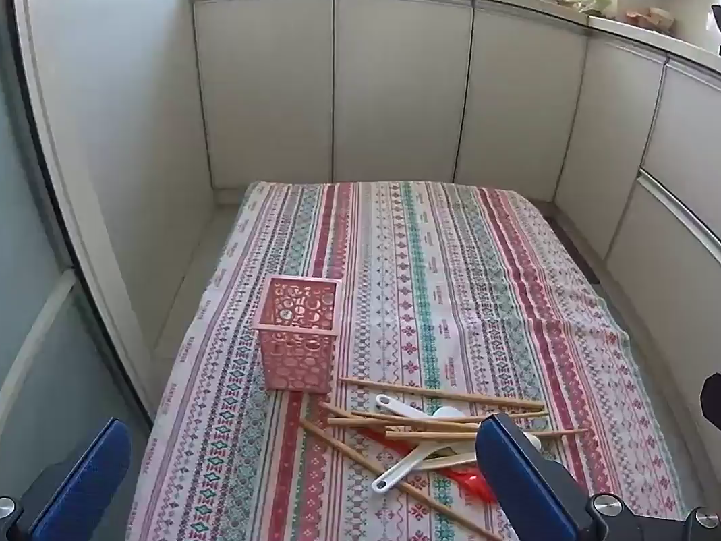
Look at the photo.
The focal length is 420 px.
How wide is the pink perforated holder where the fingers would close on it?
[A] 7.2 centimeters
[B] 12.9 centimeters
[A] 7.2 centimeters
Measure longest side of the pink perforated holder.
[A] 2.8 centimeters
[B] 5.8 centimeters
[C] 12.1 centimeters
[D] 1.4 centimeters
[C] 12.1 centimeters
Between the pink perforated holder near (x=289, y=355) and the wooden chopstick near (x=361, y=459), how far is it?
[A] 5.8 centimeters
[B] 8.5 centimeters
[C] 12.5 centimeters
[C] 12.5 centimeters
